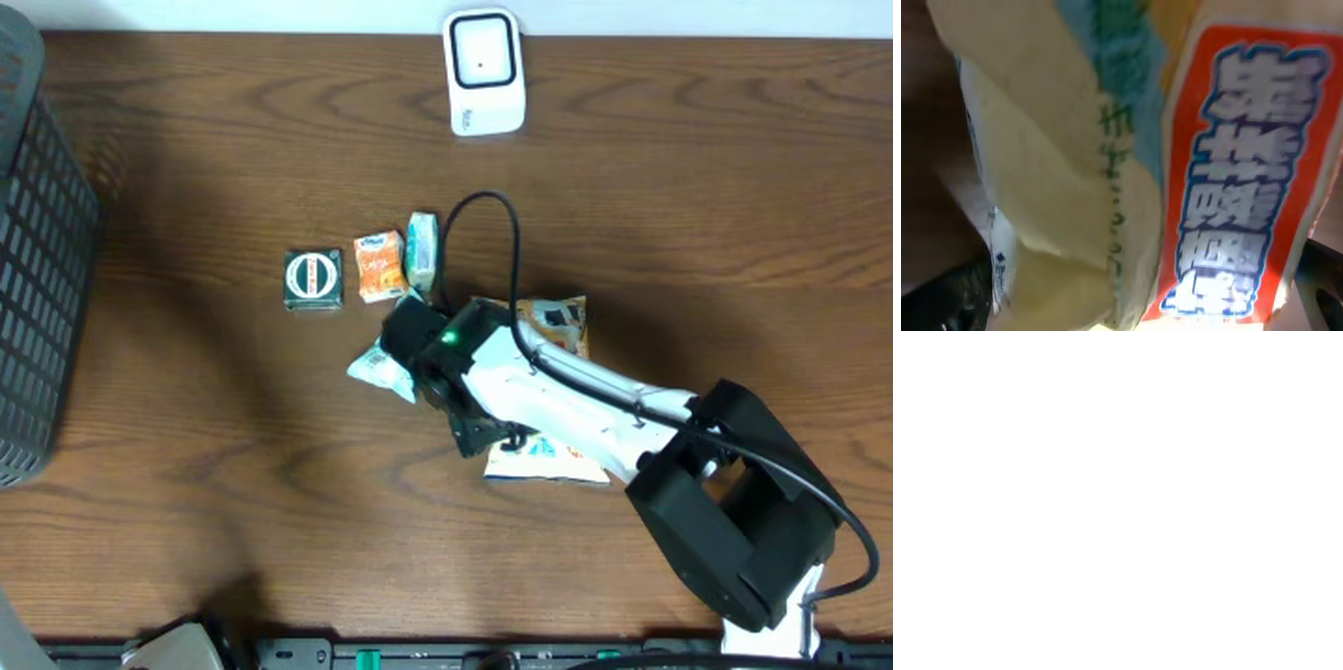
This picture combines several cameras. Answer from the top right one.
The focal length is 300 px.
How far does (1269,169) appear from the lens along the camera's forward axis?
71 mm

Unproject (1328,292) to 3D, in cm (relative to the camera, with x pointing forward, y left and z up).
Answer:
(7.5, -5.3, -3.3)

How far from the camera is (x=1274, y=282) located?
0.086m

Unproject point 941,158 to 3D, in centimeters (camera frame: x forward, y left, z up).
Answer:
(8.2, 4.9, 0.2)

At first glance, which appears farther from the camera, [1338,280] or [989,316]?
[989,316]

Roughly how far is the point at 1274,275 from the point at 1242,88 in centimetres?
5.6

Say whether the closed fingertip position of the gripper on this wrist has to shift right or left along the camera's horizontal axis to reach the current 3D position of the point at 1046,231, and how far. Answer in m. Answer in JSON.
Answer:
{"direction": "left", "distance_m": 0.020}

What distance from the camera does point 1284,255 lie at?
0.083 m

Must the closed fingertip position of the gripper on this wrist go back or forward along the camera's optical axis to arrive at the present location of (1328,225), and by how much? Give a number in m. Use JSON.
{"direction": "forward", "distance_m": 0.065}

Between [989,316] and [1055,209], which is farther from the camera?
[989,316]

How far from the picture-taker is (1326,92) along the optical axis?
0.065 meters

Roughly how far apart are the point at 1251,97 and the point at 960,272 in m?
0.086

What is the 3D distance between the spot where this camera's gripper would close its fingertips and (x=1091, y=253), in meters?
0.033

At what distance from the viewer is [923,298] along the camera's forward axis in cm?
7.0

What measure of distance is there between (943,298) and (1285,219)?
0.089 m

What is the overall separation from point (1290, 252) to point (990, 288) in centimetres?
9.2

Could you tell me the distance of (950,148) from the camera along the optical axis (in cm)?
8.2

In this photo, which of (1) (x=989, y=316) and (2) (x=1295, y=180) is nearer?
(2) (x=1295, y=180)

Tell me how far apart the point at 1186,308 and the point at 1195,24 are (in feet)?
0.243

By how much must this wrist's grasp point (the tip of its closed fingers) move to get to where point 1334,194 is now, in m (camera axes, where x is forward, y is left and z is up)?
(0.058, -0.109, 0.019)

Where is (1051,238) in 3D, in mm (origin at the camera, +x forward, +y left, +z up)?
(69, 16, -17)

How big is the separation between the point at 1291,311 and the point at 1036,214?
18.0cm

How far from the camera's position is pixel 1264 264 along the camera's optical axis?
0.271 feet

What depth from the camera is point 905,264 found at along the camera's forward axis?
89 millimetres

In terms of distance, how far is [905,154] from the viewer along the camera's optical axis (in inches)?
3.11
